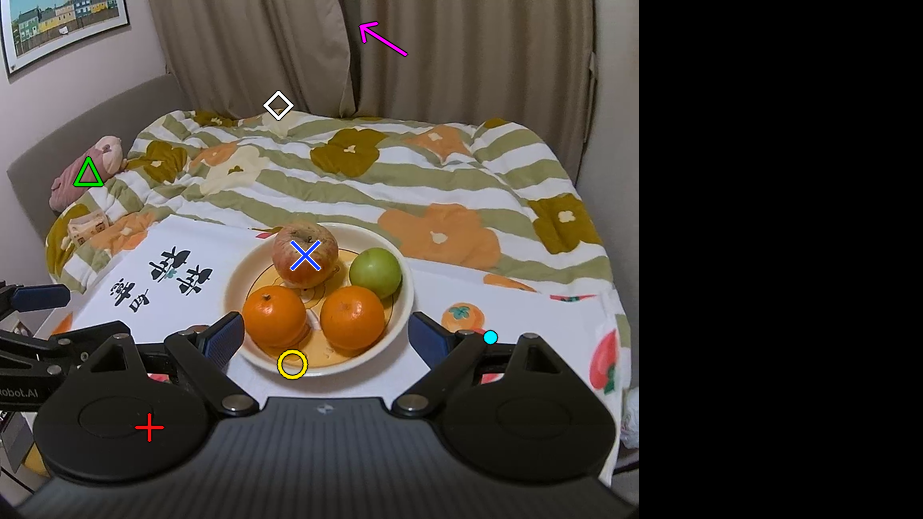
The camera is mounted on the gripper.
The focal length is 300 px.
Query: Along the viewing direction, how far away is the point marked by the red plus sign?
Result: It's about 4.3 centimeters away.
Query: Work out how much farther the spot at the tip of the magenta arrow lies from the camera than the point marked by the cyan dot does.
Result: It's 68.1 centimeters deeper.
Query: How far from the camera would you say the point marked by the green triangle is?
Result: Somewhere near 89.3 centimeters.
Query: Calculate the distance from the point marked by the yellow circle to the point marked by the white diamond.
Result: Close to 137.9 centimeters.
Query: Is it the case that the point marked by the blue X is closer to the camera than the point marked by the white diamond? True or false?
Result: True.
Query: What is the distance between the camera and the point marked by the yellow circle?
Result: I'd estimate 26.5 centimeters.
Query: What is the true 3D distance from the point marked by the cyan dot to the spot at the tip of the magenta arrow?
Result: About 118.4 centimeters, straight-line.
